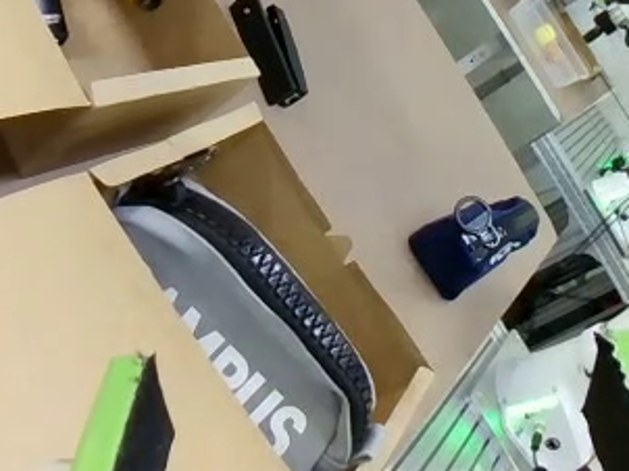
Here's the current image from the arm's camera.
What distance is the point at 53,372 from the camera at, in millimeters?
300 mm
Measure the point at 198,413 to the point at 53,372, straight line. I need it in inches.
3.3 in
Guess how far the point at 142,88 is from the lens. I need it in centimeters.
44.0 cm
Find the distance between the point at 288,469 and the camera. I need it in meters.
0.394 m
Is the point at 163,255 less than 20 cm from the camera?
no
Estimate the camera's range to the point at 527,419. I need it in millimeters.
1018 mm
